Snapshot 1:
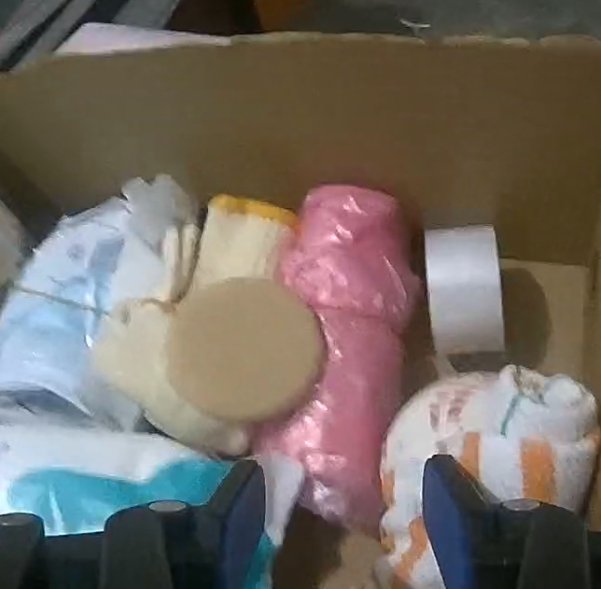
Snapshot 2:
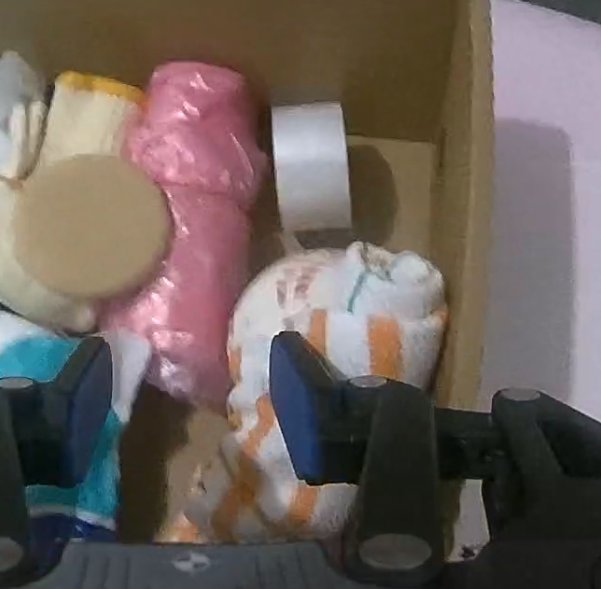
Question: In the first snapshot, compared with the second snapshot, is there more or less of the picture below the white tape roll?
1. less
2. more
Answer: 1

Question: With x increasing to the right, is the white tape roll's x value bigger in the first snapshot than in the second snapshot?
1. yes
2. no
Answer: 1

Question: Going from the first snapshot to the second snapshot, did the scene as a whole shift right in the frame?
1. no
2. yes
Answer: 1

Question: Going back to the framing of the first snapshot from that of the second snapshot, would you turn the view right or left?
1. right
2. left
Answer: 2

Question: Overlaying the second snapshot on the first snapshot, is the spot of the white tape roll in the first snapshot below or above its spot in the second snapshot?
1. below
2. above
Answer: 1

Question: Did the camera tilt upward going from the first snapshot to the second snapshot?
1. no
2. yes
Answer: 1

